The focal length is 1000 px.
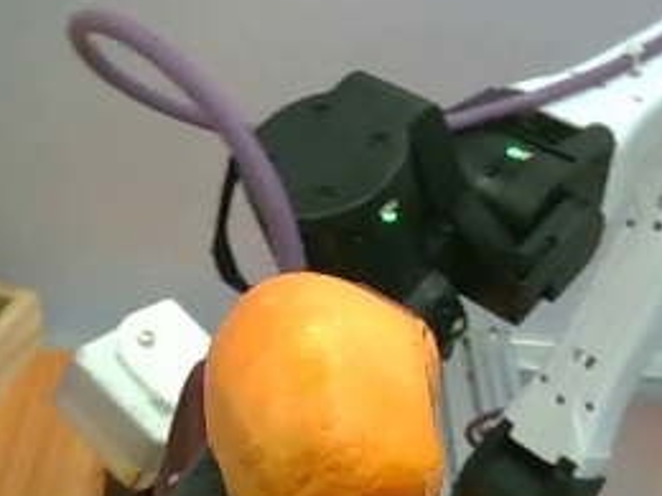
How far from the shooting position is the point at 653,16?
2.553 ft

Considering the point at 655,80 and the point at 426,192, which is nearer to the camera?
the point at 426,192

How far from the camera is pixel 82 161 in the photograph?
0.858 meters

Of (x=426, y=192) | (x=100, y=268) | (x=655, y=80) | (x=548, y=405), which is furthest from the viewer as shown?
(x=100, y=268)

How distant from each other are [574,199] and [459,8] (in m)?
0.414

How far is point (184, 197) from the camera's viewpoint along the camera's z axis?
2.878 feet

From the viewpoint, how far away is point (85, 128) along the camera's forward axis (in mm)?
840

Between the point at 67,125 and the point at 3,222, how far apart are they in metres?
0.119

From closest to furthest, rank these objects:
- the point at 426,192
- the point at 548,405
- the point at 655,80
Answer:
1. the point at 426,192
2. the point at 655,80
3. the point at 548,405

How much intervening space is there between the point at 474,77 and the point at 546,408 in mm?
300

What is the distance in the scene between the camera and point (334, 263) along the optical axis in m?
0.325

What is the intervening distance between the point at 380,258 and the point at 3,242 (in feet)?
2.144

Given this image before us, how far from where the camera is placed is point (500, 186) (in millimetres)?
392

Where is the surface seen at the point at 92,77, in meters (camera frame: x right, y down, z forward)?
(-0.193, -0.137, 0.816)

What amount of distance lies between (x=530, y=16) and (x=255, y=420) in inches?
28.43

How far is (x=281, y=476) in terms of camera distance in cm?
9.8

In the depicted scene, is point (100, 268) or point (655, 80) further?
point (100, 268)

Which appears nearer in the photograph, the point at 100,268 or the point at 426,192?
the point at 426,192

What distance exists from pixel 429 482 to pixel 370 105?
246 millimetres

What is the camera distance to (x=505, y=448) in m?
0.626

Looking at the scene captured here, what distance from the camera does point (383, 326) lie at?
4.33 inches

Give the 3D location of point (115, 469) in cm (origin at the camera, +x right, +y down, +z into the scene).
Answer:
(-6.3, 6.5, 28.6)

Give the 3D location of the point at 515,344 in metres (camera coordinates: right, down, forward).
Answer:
(0.177, 0.094, 0.955)
